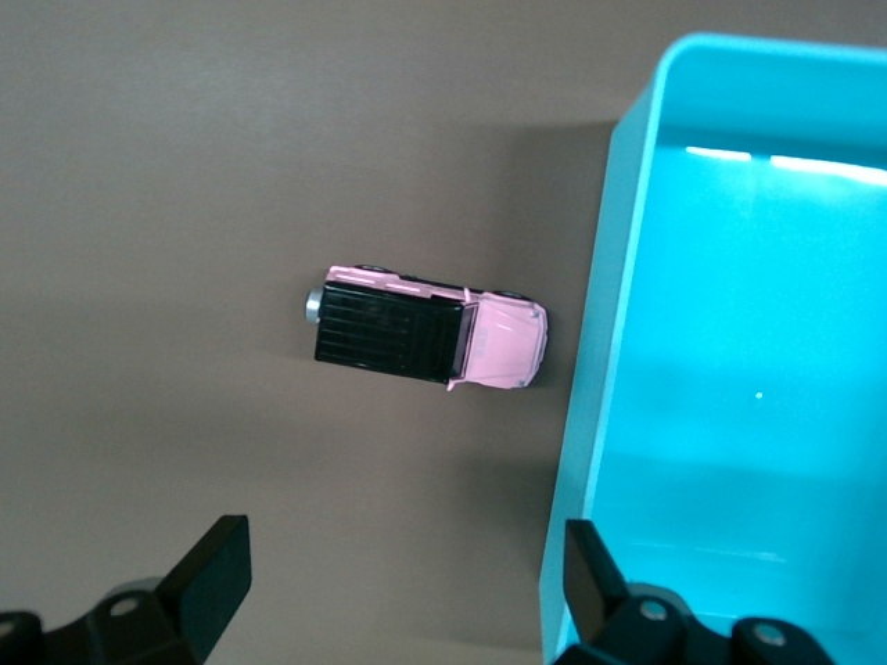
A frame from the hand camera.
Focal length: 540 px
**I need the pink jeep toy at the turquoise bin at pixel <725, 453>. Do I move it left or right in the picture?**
right

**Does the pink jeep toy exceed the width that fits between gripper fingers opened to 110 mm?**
no

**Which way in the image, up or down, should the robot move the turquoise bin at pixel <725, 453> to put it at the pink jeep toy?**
up

